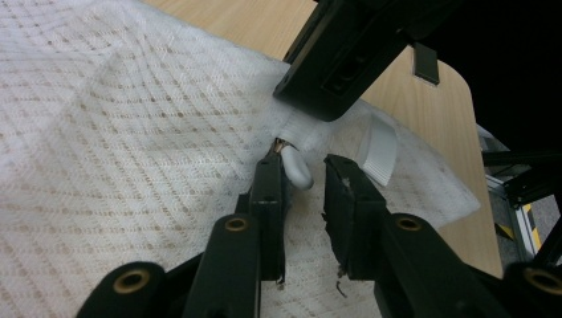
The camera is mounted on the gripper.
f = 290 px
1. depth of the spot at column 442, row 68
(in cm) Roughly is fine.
The spot at column 442, row 68 sits about 25 cm away.
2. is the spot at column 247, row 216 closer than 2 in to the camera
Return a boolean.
False
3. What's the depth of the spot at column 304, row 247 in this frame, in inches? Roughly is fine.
Maybe 5 in.
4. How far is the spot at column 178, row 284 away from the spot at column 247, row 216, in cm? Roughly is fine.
Roughly 2 cm.
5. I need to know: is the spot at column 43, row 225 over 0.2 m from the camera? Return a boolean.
False
